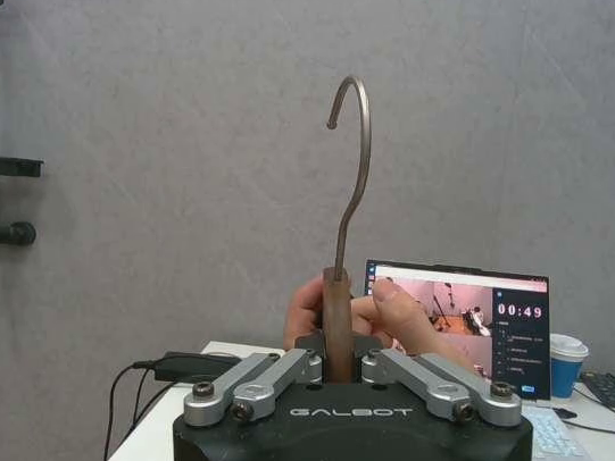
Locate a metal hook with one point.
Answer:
(365, 160)

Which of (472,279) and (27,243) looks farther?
(27,243)

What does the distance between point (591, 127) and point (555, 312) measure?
16.75 inches

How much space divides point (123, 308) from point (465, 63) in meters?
0.996

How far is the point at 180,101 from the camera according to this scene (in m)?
1.047

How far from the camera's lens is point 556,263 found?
1007mm

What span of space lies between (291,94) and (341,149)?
168 millimetres

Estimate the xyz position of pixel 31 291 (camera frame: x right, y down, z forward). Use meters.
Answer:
(-0.703, 0.156, 1.134)

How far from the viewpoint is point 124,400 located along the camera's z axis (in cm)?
114.1

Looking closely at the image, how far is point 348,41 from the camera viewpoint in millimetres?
997

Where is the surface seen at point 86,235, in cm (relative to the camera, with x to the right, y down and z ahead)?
(-54.4, 1.3, 110.4)

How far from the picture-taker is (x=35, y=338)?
45.15 inches

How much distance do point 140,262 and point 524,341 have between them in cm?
87.5

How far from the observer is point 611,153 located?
0.970 meters

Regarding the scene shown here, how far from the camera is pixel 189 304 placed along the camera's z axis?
109.8cm

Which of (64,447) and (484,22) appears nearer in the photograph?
(484,22)

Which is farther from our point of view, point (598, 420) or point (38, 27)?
point (38, 27)

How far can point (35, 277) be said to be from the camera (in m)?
1.128
